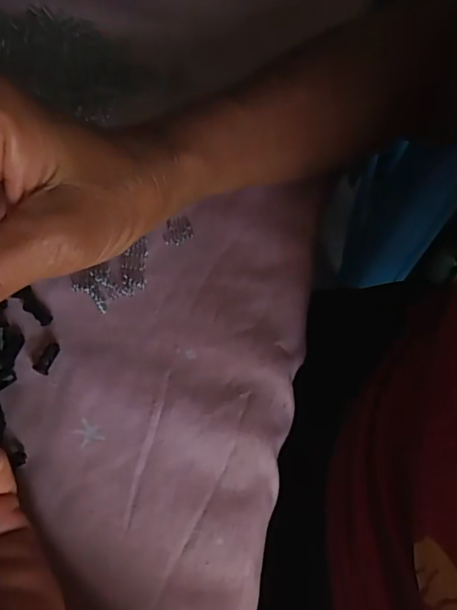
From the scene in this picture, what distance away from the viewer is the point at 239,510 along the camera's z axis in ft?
0.761

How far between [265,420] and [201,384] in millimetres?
37

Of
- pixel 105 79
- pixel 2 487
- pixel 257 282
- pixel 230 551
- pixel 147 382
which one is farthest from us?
pixel 105 79

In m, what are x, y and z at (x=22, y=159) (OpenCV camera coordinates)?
(-0.070, -0.049, 0.175)

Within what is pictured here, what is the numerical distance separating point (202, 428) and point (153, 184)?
0.116 metres

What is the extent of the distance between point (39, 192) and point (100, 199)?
2.1 centimetres

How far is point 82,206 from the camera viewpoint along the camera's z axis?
18.2 cm

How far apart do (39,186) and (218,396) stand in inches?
5.08

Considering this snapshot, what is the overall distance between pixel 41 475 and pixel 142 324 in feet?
0.297

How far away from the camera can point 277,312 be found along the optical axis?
0.276 m

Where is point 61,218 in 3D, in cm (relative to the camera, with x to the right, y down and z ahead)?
(-5.8, -3.0, 17.8)

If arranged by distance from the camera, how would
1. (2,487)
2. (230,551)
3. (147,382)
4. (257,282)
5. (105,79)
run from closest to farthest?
(2,487), (230,551), (147,382), (257,282), (105,79)

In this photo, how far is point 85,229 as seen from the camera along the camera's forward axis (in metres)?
0.183

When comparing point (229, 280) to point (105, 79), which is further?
point (105, 79)

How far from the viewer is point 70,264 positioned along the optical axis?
0.185m

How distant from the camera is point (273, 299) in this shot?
279mm

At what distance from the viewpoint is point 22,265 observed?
175 mm

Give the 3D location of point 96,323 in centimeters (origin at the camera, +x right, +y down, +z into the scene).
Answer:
(-7.1, 1.1, 27.1)

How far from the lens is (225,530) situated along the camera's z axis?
22.7 cm

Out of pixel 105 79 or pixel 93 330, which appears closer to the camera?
pixel 93 330

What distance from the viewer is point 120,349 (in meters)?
0.265

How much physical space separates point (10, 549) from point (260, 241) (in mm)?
198

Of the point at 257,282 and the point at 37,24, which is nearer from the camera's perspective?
the point at 257,282
